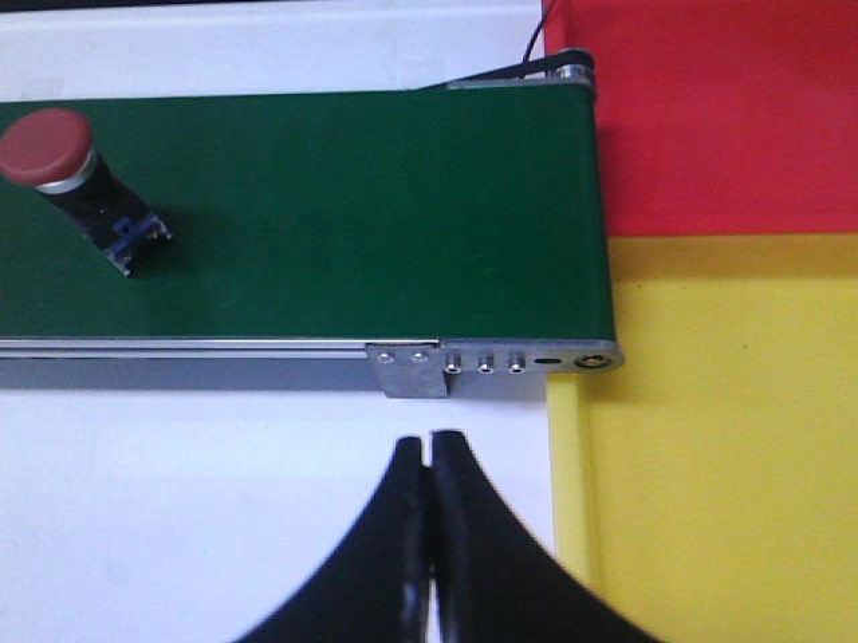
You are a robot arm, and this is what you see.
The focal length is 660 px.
In the left-right direction, the red button is displaced from the claw by 153 millimeters to the left.
In the wrist camera image, the vertical offset of the red button from the gripper's pointing line is 38 millimeters up.
